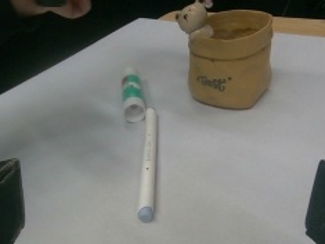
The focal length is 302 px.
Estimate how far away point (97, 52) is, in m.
0.530
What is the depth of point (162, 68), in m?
0.420
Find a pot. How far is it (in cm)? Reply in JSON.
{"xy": [230, 56], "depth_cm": 27.1}
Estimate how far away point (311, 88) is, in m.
0.304
